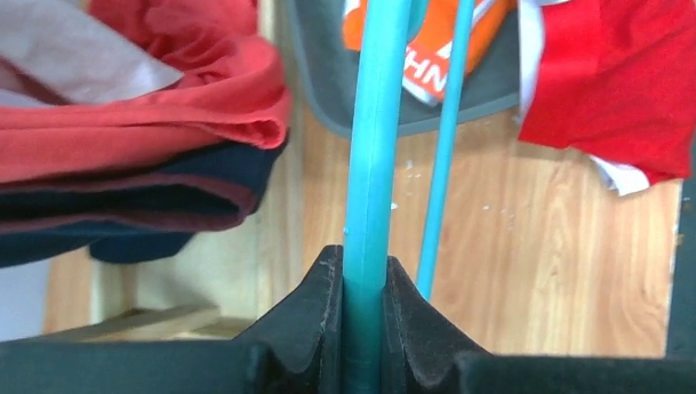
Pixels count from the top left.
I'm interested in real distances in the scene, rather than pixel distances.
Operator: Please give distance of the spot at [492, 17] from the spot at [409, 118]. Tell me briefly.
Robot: It's about 10.5cm.
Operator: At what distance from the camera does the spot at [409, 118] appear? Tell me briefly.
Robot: The depth is 43.3cm.
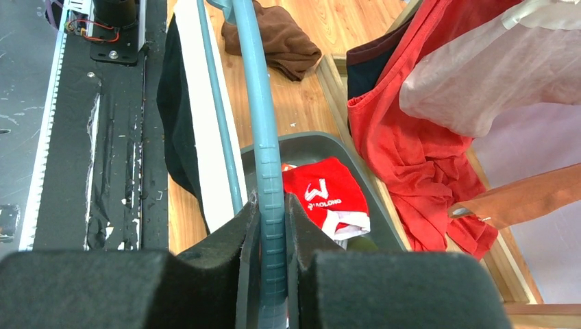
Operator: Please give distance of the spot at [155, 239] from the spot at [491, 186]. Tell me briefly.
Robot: It's about 72.6cm.
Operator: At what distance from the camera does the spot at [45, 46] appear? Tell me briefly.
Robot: The depth is 46.7cm.
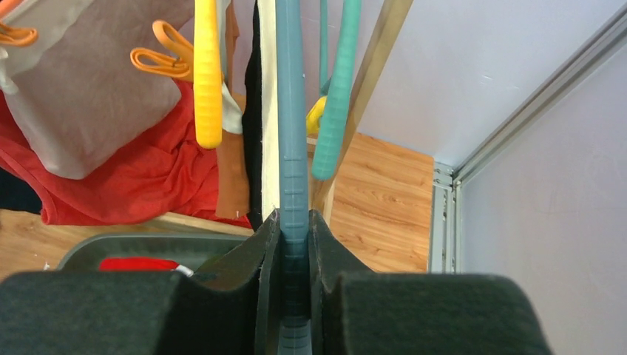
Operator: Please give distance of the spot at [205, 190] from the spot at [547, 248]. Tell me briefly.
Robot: It's about 55.7cm.
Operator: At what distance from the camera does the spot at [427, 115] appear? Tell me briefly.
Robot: The depth is 67.7cm.
